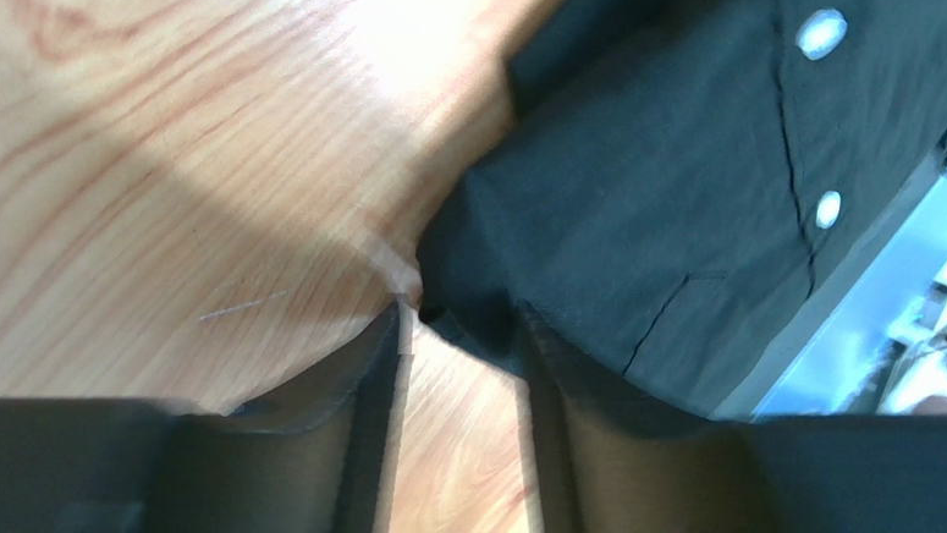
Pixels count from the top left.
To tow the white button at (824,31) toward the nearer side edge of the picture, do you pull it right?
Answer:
yes
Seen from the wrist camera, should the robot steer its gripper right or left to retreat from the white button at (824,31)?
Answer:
left
